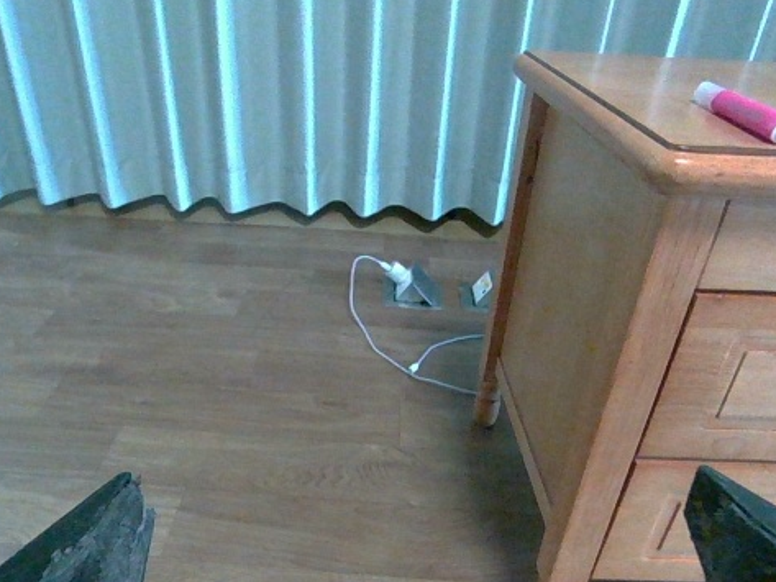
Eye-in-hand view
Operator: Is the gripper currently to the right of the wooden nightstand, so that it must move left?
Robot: no
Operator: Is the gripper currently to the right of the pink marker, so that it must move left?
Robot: no
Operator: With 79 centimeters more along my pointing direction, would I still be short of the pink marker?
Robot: no
